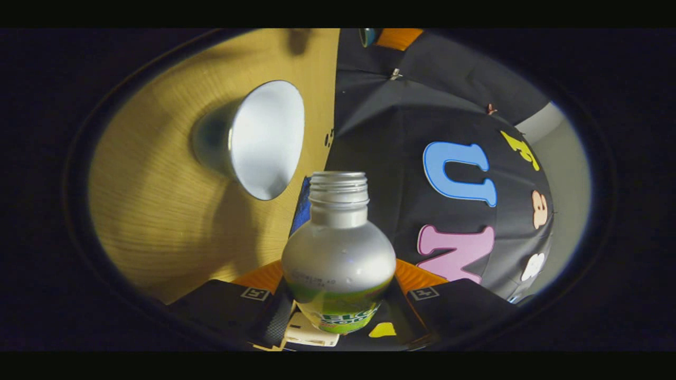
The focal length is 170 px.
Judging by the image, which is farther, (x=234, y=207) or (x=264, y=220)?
(x=264, y=220)

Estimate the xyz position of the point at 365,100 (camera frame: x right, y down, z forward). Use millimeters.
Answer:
(101, -415, 557)

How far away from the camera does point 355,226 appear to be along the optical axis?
8.4 centimetres

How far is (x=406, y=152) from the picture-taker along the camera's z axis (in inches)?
22.14

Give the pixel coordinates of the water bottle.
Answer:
[338,248]

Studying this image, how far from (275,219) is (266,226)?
0.109 ft

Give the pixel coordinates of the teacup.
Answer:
(259, 140)

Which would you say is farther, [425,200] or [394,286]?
[425,200]

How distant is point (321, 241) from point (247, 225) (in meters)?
0.123

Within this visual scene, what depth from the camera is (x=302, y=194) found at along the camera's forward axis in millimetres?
352

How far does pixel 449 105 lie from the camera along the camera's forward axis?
47.0cm

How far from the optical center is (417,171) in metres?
0.530

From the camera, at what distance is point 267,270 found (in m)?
0.098

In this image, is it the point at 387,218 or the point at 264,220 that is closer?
the point at 264,220

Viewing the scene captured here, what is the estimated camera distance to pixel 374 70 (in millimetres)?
484

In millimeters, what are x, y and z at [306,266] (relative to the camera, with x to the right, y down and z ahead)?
(-16, 39, 73)

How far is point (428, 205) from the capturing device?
1.597 feet

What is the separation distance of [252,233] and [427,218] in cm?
48.4

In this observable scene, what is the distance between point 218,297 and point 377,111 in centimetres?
69.7
